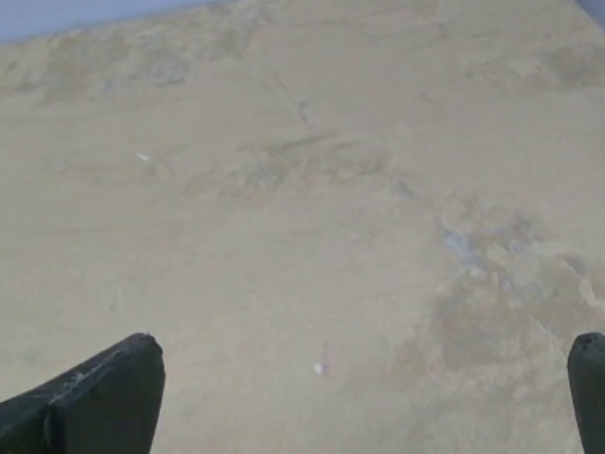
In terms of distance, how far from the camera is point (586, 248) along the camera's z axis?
31.0 centimetres

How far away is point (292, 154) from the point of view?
37.2cm

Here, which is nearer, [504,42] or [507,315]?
[507,315]

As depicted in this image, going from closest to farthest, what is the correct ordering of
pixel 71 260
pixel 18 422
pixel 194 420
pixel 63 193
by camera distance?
1. pixel 18 422
2. pixel 194 420
3. pixel 71 260
4. pixel 63 193

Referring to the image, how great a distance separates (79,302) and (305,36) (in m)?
0.22

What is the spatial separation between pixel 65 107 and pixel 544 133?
0.877ft

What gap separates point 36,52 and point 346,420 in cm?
32.2

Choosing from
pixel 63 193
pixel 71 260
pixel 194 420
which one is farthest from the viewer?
pixel 63 193

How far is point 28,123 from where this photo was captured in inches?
16.16

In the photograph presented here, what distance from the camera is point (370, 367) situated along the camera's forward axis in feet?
0.91

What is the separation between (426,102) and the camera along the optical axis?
0.39m

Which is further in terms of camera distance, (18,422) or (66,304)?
(66,304)

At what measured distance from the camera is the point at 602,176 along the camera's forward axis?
0.34 metres

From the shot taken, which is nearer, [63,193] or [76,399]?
[76,399]

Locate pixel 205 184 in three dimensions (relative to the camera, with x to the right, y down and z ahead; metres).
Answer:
(-0.048, -0.021, 0.362)

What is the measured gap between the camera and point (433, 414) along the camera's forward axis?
0.26 metres

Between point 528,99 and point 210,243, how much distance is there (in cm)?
19.4

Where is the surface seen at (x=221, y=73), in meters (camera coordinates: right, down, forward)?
(-0.046, -0.089, 0.426)

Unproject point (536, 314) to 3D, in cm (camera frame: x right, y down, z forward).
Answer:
(9.9, 3.7, 28.8)

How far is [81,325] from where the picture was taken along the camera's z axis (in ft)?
1.01

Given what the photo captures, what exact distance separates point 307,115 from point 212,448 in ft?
0.65

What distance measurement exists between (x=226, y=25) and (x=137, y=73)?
0.226 feet

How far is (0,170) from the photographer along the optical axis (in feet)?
1.26
